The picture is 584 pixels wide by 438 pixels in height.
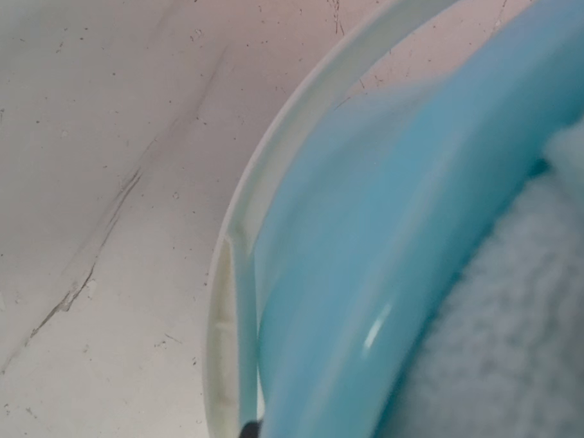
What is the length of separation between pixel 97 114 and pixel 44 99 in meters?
0.036

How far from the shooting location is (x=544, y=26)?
6.2cm

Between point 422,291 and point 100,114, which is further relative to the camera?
point 100,114

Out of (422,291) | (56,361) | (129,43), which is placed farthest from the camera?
(129,43)

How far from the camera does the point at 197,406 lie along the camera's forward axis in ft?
0.937

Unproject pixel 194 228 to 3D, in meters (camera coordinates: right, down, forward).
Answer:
(-0.066, 0.006, 0.298)

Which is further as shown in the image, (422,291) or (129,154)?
(129,154)

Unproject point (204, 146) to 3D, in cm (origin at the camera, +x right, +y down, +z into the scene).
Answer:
(-6.1, -4.8, 30.4)

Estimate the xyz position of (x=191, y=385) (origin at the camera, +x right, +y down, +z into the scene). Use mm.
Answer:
(-65, 101, 287)

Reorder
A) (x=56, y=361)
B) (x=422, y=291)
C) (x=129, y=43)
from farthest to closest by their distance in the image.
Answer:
(x=129, y=43) → (x=56, y=361) → (x=422, y=291)

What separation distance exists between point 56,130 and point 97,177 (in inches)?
1.62

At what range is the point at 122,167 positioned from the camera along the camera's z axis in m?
0.297

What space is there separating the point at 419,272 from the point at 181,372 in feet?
0.842

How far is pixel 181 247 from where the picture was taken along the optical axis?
11.63 inches

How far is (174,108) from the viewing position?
0.305m

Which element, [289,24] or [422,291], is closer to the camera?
[422,291]

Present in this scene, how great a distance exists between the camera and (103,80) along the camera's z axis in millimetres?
303

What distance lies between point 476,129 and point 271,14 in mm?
294

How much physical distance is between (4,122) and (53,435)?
19.3 cm

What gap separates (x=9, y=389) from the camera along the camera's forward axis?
0.276m

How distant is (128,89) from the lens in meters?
0.304

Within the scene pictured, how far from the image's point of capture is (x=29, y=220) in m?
0.288

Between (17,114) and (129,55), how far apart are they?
0.083m
